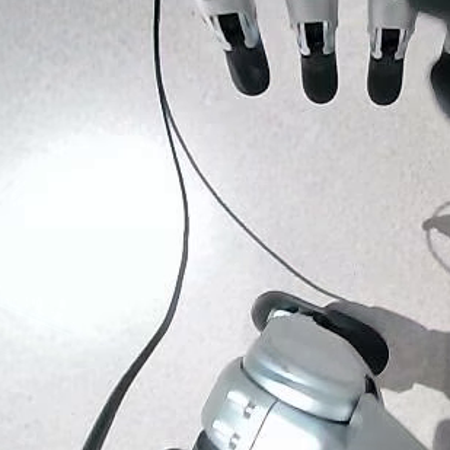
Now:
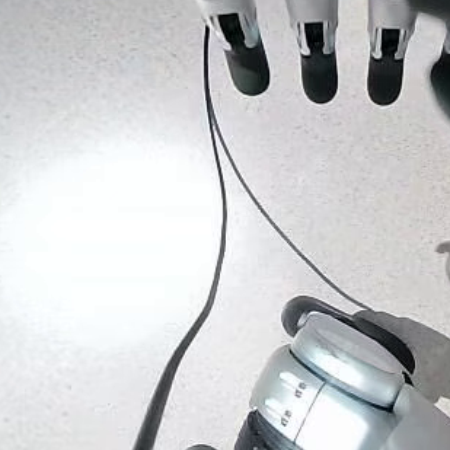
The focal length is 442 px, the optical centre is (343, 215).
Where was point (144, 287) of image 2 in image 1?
[104, 290]
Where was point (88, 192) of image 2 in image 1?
[37, 193]
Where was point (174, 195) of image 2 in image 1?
[130, 192]
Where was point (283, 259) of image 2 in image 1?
[250, 254]
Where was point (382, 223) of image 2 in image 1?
[352, 212]
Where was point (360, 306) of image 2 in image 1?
[332, 297]
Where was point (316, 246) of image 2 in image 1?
[285, 239]
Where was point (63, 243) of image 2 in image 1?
[13, 248]
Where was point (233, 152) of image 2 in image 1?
[191, 143]
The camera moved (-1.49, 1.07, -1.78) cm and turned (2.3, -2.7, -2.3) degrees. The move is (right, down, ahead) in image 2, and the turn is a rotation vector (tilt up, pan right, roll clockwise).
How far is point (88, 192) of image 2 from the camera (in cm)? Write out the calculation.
Same point in image 1: (37, 193)
Lens distortion: too large to triangulate
Depth ≈ 62.2 cm
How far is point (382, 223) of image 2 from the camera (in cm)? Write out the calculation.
Same point in image 1: (352, 212)
Lens distortion: small
Corrected for the turn = (352, 212) rotated by (-2.3, 2.7, 2.3) degrees = (373, 231)
Parallax in x = 373 - 382 = -9 px, too small to triangulate
Depth ≈ 65.5 cm
